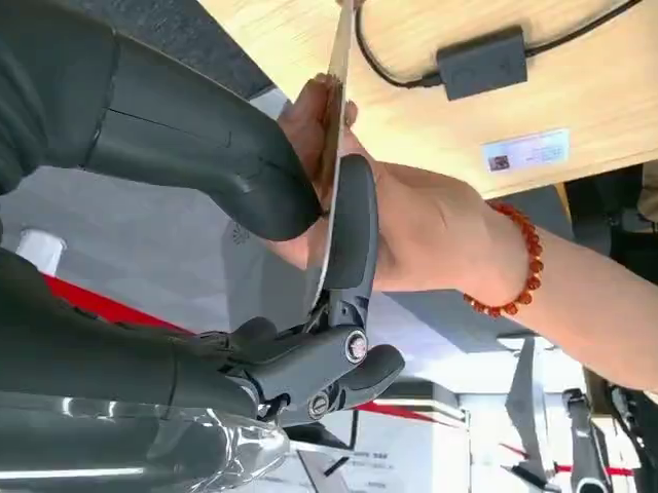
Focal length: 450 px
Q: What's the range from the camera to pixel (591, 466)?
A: ~1.47 metres
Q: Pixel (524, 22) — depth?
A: ~0.38 metres
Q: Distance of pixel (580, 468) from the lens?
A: ~1.48 metres
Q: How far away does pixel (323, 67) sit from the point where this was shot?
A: ~0.42 metres
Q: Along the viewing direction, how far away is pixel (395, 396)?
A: ~5.40 metres
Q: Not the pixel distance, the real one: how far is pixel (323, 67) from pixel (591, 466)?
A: ~1.62 metres
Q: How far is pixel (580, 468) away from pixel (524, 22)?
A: ~1.59 metres
